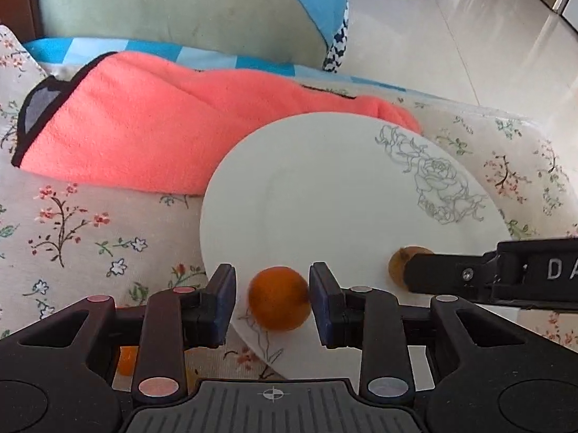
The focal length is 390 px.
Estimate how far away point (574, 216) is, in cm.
28.9
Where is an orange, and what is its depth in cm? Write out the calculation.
Pixel: (278, 298)
Edges: (273, 266), (281, 332)
Apparent span = √((281 - 273)² + (332 - 266)²) = 66 px
Physical span ≈ 2.6 cm
Distance = focal length × physical span / apparent span = 390 × 2.6 / 66 = 15.4 cm
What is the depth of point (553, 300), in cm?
8.4
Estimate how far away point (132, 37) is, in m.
0.372
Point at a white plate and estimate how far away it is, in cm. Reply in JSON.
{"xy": [327, 184], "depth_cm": 25.6}
